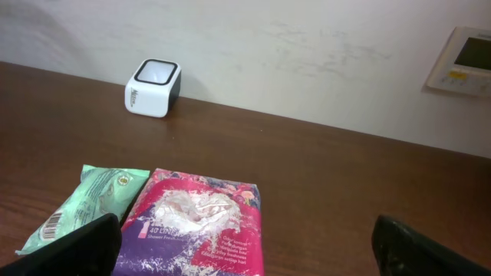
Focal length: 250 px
Q1. If you cut the photo vertically between the pink packet at pixel (192, 229) and the barcode, would the barcode be on the right-hand piece?
A1. no

Q2. Which direction, as seen by the camera, would carry the barcode toward the pink packet at pixel (192, 229) rather than away from it: right or left?
A2. right

Q3. If the gripper and the mint-green packet at pixel (104, 192) were listed in the camera's left-to-right order, would the mint-green packet at pixel (104, 192) come last?
A3. no

